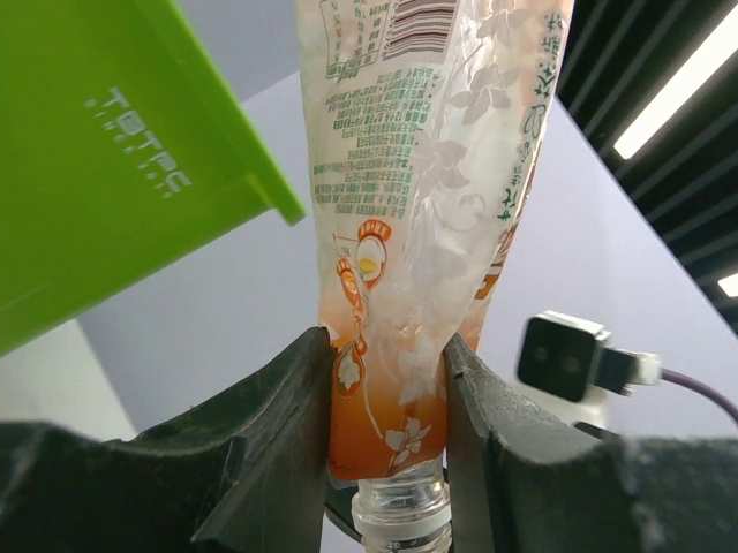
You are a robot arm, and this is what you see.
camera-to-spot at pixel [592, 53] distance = 276.3 centimetres.
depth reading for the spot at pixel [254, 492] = 7.2 centimetres.
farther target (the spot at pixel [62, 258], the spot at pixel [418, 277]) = The spot at pixel [62, 258].
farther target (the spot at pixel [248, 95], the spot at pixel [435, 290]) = The spot at pixel [248, 95].
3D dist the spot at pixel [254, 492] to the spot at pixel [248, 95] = 94.9 centimetres.
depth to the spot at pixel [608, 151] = 300.6 centimetres.
